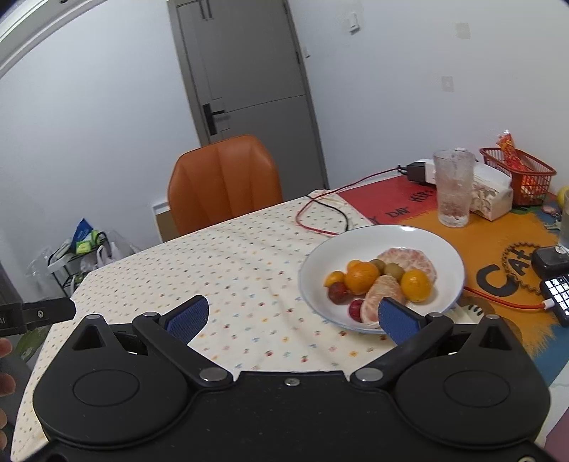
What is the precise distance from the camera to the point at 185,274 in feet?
1.567

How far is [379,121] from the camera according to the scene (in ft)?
3.805

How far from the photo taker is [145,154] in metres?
1.712

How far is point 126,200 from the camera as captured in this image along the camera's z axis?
1787 millimetres

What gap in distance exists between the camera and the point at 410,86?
846mm

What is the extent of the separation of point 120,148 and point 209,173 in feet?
3.780

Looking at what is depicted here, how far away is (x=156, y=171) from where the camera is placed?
70.37 inches

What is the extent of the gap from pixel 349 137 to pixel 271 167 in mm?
755

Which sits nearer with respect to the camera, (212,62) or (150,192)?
(212,62)

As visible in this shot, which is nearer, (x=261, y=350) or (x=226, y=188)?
(x=261, y=350)

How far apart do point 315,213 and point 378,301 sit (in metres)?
0.336

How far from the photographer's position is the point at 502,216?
406mm

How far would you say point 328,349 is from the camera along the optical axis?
10.61 inches

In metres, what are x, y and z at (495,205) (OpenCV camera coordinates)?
(0.378, -0.054, 0.387)

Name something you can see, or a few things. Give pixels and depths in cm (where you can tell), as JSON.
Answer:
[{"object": "red basket", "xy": [523, 174]}, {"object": "charger", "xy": [421, 170], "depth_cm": 58.0}, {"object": "drinking glass", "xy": [453, 188]}, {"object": "black keypad", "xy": [559, 295]}, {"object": "red cable", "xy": [297, 218]}, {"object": "white bowl", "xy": [441, 245], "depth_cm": 32.4}]

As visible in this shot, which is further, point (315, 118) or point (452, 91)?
point (315, 118)

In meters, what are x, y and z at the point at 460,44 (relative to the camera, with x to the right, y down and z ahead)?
(0.508, -0.575, 0.524)

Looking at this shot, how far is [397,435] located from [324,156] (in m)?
2.158
